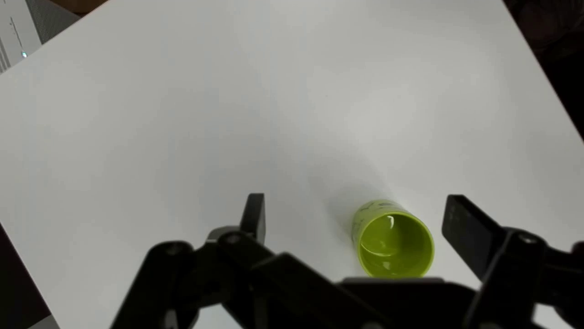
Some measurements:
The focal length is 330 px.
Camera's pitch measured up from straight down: 7°
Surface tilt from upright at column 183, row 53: 90°
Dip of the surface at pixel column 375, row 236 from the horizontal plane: 3°
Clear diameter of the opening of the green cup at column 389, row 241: 3.2in
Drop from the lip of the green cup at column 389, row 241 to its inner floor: 3.1in
